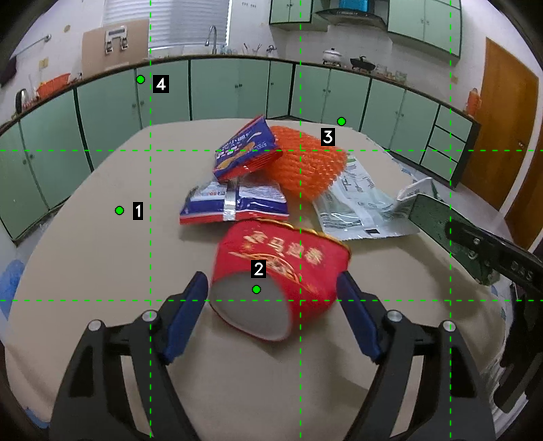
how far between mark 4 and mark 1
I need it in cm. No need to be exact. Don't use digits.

one hundred forty centimetres

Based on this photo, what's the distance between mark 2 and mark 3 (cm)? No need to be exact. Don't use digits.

two hundred thirty-eight centimetres

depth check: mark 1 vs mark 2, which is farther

mark 1

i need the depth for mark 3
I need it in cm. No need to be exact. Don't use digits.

two hundred four centimetres

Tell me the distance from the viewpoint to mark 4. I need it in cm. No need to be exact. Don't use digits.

ninety-three centimetres

